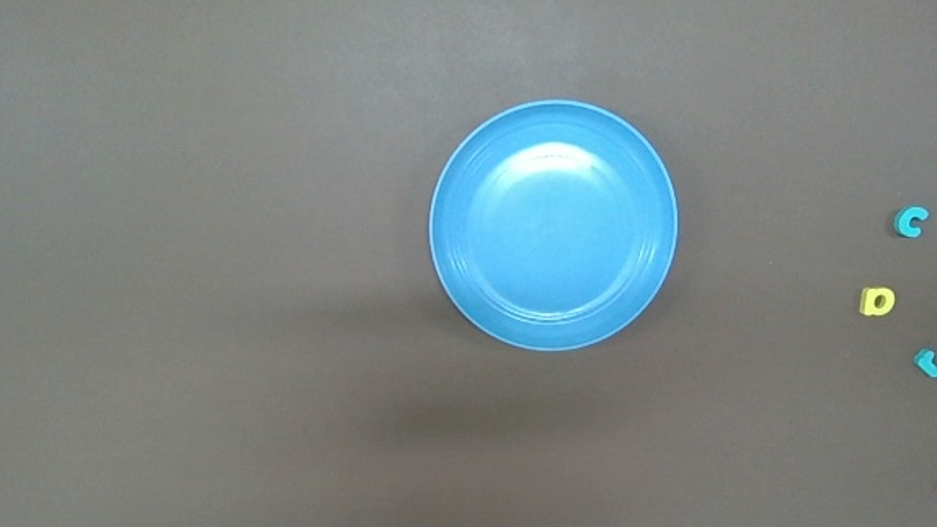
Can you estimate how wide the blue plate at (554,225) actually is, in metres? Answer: About 0.20 metres across.
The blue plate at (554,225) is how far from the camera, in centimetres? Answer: Close to 52 centimetres.
